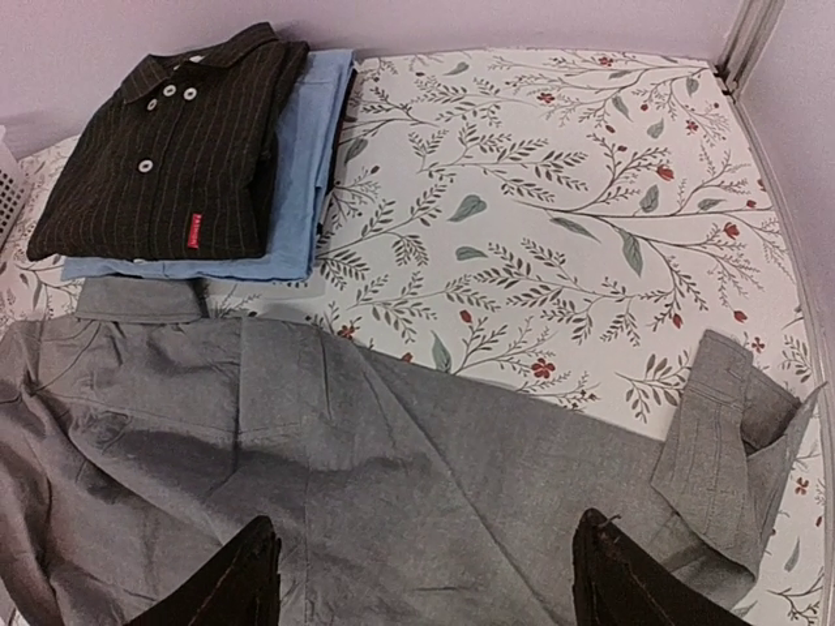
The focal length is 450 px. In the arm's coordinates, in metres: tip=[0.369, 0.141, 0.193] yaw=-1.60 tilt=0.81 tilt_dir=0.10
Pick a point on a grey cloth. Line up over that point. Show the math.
Grey cloth: pixel (424, 494)
Spot straight below the gripper: (463, 494)
Error right in the image ≈ -0.024 m
Error up in the image ≈ 0.000 m
Image right, in the arm's axes = (cos(yaw), sin(yaw)) = (cos(-1.60), sin(-1.60)) = (-0.029, -1.000)
Image up, in the arm's axes = (-sin(yaw), cos(yaw)) = (1.000, -0.029)
Move = error right × image right + error up × image up = -0.024 × (-0.029, -1.000) + 0.000 × (1.000, -0.029) = (0.001, 0.024) m
New position = tip + move = (0.369, 0.141) + (0.001, 0.024) = (0.370, 0.165) m
Length of the move = √(0.001² + 0.024²) = 0.024 m
Lined up already (within 0.02 m)? 0.024 ≥ 0.02, so no
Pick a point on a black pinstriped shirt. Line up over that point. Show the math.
Black pinstriped shirt: pixel (170, 172)
Spot straight below the gripper: (463, 494)
Error right in the image ≈ -0.199 m
Error up in the image ≈ 0.216 m
Image right, in the arm's axes = (cos(yaw), sin(yaw)) = (cos(-1.60), sin(-1.60)) = (-0.029, -1.000)
Image up, in the arm's axes = (-sin(yaw), cos(yaw)) = (1.000, -0.029)
Move = error right × image right + error up × image up = -0.199 × (-0.029, -1.000) + 0.216 × (1.000, -0.029) = (0.222, 0.193) m
New position = tip + move = (0.369, 0.141) + (0.222, 0.193) = (0.591, 0.334) m
Length of the move = √(0.222² + 0.193²) = 0.294 m
Lined up already (within 0.02 m)? 0.294 ≥ 0.02, so no
